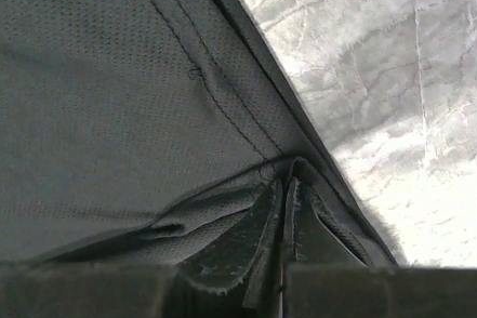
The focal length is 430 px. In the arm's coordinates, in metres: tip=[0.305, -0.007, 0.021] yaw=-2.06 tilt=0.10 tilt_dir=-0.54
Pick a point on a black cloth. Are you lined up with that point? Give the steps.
Black cloth: at (121, 97)
Where the gripper would land: (287, 175)
Gap right in the image ~ -0.050 m
Gap up in the image ~ 0.036 m
Image right, in the arm's axes = (cos(yaw), sin(yaw)) = (cos(-2.06), sin(-2.06)) = (-0.470, -0.883)
Image up, in the arm's axes = (-sin(yaw), cos(yaw)) = (0.883, -0.470)
Move = gap right * image right + gap up * image up = -0.050 * (-0.470, -0.883) + 0.036 * (0.883, -0.470) = (0.055, 0.027) m
New position = tip + move = (0.305, -0.007) + (0.055, 0.027) = (0.360, 0.020) m
Distance to move = sqrt(0.055**2 + 0.027**2) = 0.061 m
Lined up (within 0.02 m)? 0.061 >= 0.02, so no
